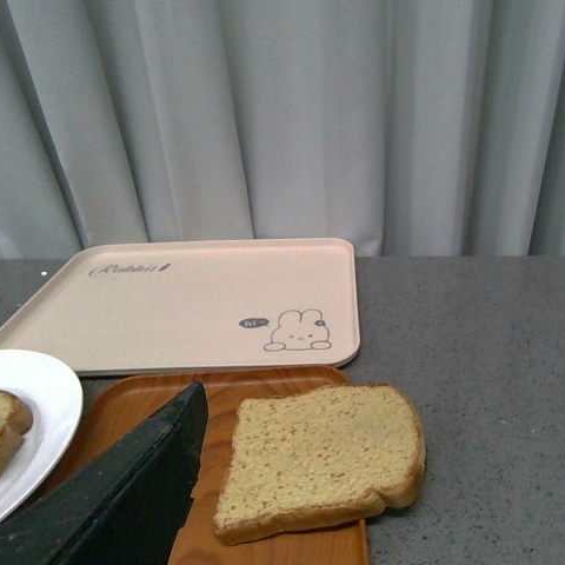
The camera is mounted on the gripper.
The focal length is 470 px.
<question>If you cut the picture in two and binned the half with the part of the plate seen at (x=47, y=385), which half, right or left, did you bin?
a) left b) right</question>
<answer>a</answer>
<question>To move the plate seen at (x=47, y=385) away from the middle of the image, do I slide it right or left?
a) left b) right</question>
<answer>a</answer>
